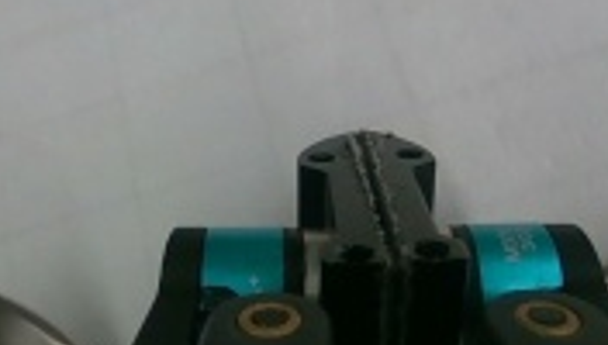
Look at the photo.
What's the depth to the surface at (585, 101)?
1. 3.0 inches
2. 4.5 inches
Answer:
2
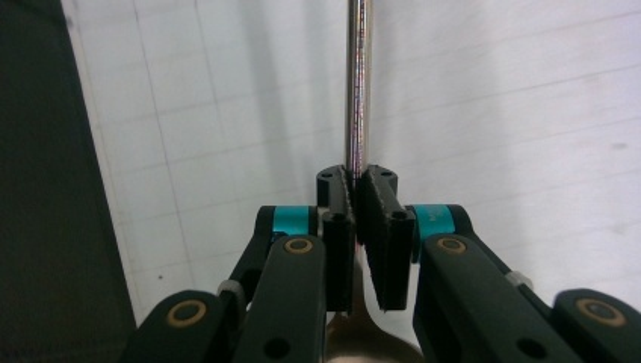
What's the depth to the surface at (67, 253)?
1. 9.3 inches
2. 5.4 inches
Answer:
2
